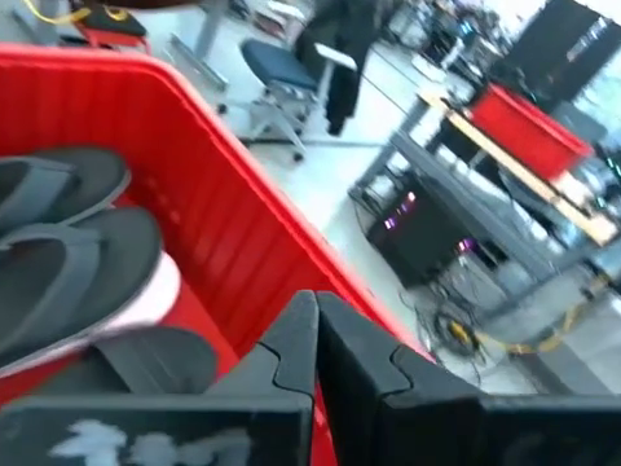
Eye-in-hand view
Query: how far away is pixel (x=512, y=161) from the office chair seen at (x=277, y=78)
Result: Around 1.35 metres.
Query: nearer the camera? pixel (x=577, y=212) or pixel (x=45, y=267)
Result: Pixel (x=45, y=267).
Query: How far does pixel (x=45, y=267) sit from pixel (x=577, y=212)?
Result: Around 2.38 metres.
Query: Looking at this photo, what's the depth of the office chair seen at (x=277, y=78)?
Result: Around 2.39 metres.
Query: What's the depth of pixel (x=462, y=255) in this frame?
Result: Around 2.44 metres.
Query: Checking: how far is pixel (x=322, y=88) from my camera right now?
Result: Around 2.68 metres.
